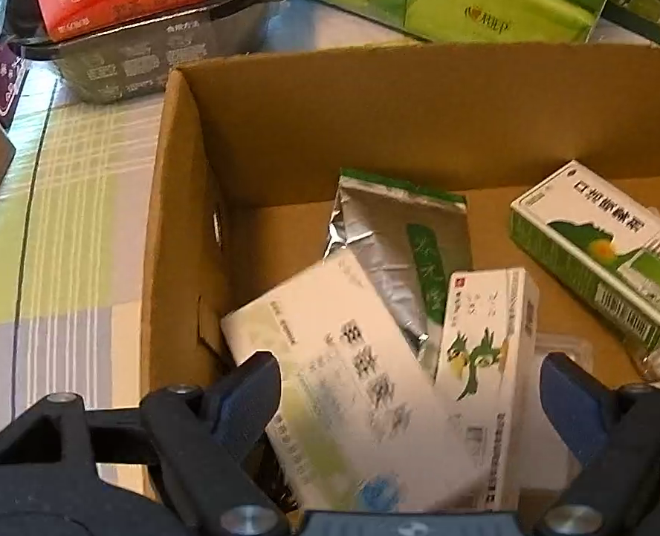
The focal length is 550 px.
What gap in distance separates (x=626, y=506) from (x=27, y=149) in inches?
16.98

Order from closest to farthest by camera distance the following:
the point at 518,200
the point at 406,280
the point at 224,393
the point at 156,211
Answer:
the point at 224,393, the point at 156,211, the point at 406,280, the point at 518,200

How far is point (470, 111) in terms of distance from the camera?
26.8cm

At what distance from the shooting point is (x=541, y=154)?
1.007 ft

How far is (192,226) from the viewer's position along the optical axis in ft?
0.75

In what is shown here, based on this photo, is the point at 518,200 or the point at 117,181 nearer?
the point at 518,200

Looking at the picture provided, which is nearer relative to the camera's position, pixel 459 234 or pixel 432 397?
pixel 432 397

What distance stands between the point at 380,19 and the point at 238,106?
0.20 m

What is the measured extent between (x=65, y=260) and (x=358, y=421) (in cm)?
22.8

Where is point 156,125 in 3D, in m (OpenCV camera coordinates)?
(-0.127, -0.099, 0.375)

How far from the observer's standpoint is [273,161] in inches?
11.64

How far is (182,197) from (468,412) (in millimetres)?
152

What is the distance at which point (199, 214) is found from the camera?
24.4 centimetres

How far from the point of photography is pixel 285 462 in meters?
0.22

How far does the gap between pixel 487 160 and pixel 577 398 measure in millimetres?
223

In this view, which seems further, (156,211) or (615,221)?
(615,221)

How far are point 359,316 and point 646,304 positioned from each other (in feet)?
0.47

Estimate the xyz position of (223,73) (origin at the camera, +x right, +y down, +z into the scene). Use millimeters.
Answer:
(-48, -84, 229)

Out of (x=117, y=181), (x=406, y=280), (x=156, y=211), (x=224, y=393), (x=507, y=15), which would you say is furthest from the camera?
(x=117, y=181)

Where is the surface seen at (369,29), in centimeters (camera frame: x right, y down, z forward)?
(2.7, -18.7, 40.6)

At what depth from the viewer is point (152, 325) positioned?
0.589 ft

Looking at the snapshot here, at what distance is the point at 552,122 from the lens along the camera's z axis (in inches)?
10.96

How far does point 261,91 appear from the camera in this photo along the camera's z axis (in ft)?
0.79
